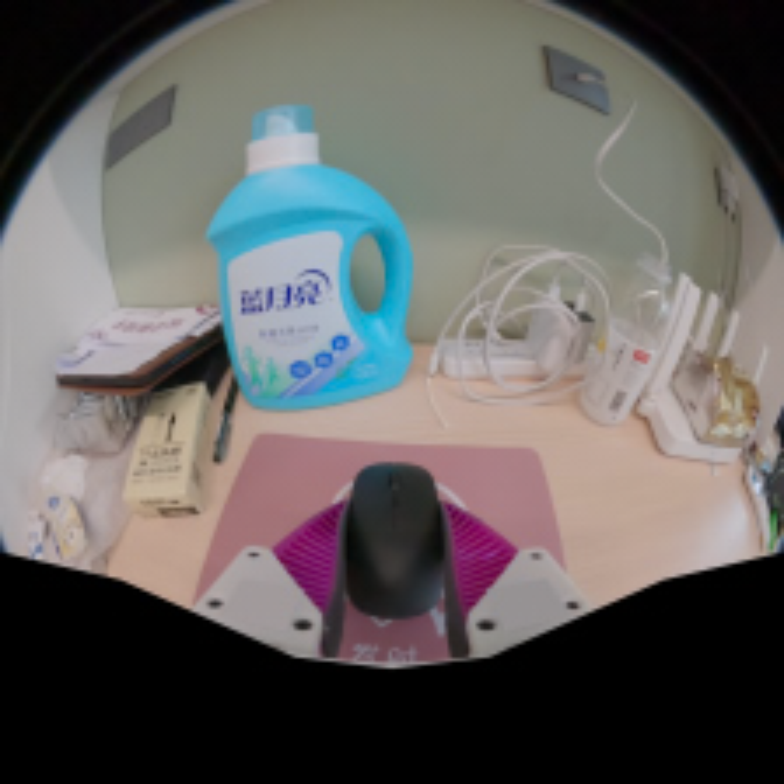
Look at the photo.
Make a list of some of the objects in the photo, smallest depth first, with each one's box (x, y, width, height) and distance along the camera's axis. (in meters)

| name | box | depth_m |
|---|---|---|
| beige cardboard box | [122, 382, 88, 136] | 0.183 |
| white pill bottle | [581, 256, 91, 171] | 0.209 |
| pink mouse pad | [192, 434, 372, 231] | 0.230 |
| blue detergent bottle | [206, 105, 207, 305] | 0.240 |
| white cable | [427, 245, 182, 161] | 0.297 |
| white power strip | [441, 340, 143, 38] | 0.323 |

